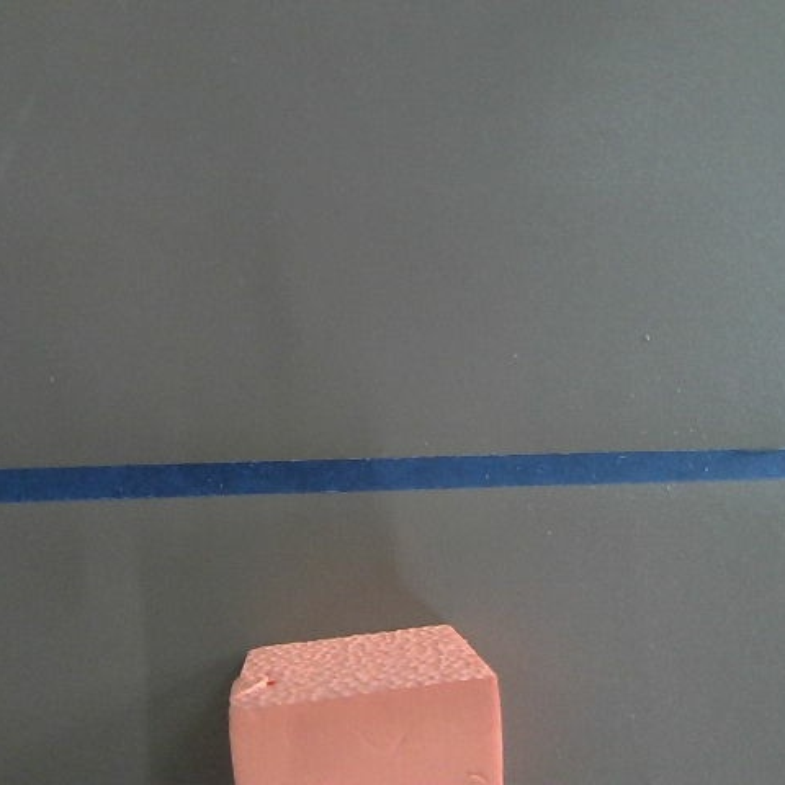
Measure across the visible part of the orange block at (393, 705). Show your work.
Physical size ≈ 5.9 cm
Endpoints: (231, 705), (499, 705)
Apparent size = 499 - 231 = 268 px
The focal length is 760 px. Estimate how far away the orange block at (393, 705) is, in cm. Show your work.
Distance = focal length × physical size / apparent size = 760 × 5.9 / 268 = 16.7 cm
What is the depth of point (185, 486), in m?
0.225
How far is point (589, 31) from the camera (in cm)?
25.2
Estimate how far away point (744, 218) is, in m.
0.251
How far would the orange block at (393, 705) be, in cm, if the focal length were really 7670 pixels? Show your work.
Distance = focal length × physical size / apparent size = 7670 × 5.9 / 268 = 168.9 cm
